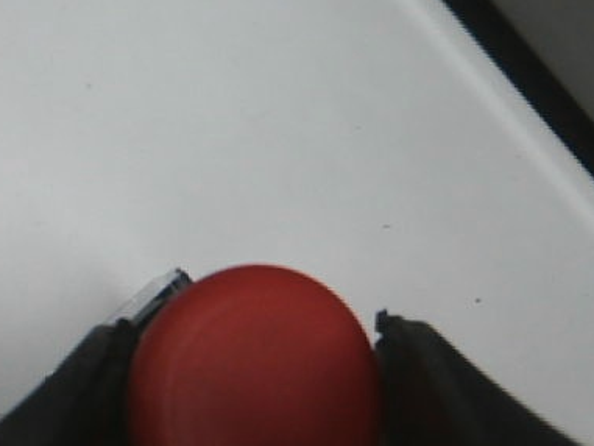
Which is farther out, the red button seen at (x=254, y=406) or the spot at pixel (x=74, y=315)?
The spot at pixel (x=74, y=315) is the more distant one.
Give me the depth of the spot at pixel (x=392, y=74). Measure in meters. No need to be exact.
It's roughly 0.28 m from the lens.
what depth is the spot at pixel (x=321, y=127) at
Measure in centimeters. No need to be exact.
Approximately 26 cm.
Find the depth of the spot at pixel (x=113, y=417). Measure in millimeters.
Around 105 mm.
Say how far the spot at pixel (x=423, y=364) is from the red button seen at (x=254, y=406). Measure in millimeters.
Looks like 24 mm.
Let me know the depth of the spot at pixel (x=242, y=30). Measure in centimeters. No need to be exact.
I'd say 26 cm.
